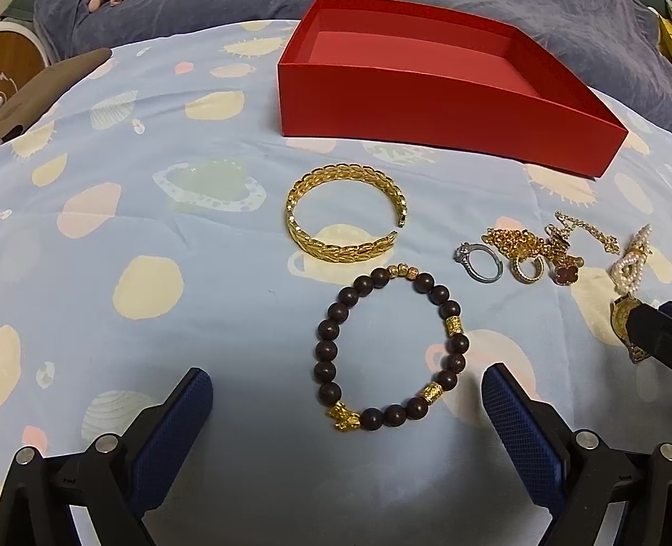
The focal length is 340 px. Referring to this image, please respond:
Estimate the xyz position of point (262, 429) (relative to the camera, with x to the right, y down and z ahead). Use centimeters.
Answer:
(-2.6, 5.4, 10.7)

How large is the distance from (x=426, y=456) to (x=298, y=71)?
0.189m

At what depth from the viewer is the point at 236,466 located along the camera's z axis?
99mm

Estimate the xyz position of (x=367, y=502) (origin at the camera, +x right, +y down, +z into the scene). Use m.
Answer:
(0.010, 0.076, 0.094)

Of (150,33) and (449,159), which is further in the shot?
(150,33)

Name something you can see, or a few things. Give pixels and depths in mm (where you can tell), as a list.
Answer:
- patterned cloth [128, 264]: 141 mm
- dark beaded bracelet [327, 349]

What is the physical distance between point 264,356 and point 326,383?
0.083 ft

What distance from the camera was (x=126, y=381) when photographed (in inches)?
4.37

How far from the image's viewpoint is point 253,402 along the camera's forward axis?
112 mm

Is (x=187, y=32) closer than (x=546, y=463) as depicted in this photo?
No

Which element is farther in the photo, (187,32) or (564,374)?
(187,32)

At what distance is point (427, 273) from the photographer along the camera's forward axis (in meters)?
0.140

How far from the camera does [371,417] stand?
10.8 centimetres

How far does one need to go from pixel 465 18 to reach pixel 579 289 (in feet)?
1.119

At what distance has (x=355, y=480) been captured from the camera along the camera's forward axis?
0.098 m

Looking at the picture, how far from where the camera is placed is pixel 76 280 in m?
0.134

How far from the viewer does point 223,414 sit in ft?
0.356

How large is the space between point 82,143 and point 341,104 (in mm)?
202
